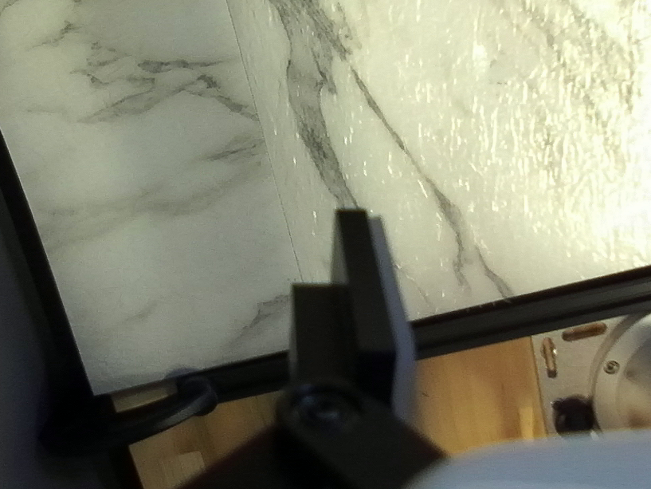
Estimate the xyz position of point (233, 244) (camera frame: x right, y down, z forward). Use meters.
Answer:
(-0.058, 0.000, 0.553)

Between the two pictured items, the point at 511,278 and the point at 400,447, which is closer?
the point at 400,447

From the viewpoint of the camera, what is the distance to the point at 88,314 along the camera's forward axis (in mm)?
563

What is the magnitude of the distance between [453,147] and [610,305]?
150 millimetres

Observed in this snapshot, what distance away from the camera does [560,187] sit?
0.551m

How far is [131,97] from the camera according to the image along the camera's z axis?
0.520 m

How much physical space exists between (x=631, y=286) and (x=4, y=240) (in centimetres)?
40.0

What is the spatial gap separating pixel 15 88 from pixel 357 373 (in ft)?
1.494

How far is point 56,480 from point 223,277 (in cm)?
17.3

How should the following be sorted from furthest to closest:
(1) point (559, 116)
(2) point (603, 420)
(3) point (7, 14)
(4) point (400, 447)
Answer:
(2) point (603, 420) > (1) point (559, 116) > (3) point (7, 14) > (4) point (400, 447)

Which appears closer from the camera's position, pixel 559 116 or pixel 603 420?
pixel 559 116

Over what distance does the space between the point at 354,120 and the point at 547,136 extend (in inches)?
4.60

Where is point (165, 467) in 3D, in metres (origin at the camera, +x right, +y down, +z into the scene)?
(-0.113, 0.157, 0.611)

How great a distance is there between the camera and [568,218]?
1.831 feet

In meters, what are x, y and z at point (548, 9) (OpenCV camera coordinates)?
(0.127, -0.135, 0.516)

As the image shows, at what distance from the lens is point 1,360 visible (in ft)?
1.672

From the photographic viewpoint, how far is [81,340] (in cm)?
56.8

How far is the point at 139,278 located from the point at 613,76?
1.028 feet

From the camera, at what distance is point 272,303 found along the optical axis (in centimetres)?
56.7

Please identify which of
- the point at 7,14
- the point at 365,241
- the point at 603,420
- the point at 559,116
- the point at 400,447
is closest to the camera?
the point at 400,447

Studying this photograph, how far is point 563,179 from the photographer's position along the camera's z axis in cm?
54.9

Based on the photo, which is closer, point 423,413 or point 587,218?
point 587,218

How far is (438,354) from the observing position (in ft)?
1.872
